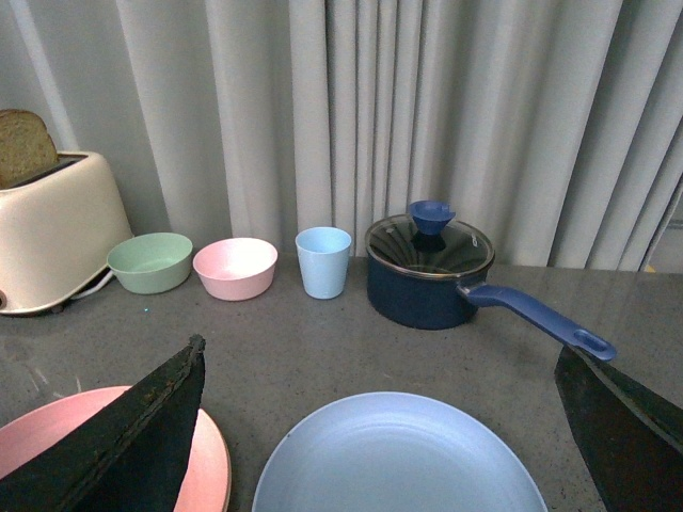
Swinging the camera left or right: which one points it more at the pink plate at 38,429?
left
If you faced the camera, which of your ears, left or right, would be nearer to the long handle at 482,296?
left
In a horizontally flipped, selfie-style version of this photo, is the long handle at 482,296 on the right or left?
left
